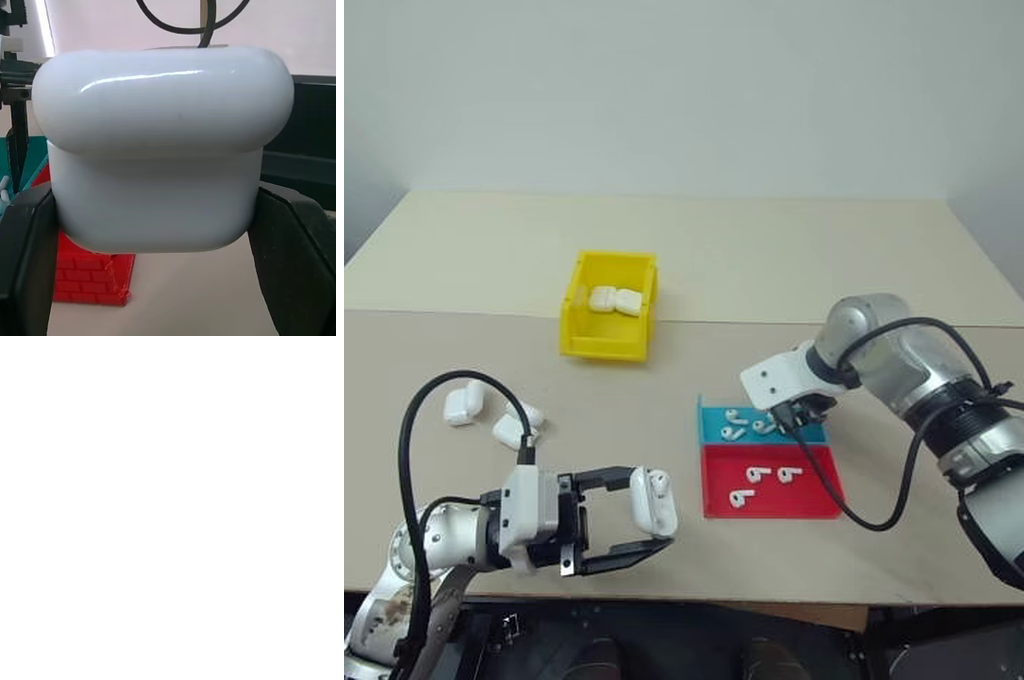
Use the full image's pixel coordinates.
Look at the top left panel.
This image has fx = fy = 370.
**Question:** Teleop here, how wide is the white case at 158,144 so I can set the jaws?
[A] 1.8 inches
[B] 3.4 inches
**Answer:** [A] 1.8 inches

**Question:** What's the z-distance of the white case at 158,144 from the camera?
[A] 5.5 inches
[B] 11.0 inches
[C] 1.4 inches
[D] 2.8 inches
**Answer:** [D] 2.8 inches

